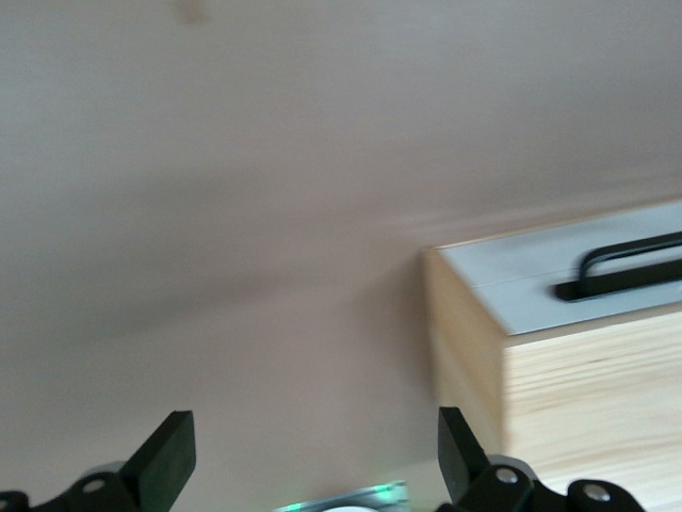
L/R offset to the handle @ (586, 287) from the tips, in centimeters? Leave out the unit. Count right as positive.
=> 20.6
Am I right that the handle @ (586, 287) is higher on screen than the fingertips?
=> yes
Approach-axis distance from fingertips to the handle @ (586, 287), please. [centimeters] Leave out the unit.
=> 17.1
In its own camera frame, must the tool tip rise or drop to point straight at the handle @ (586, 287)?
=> up
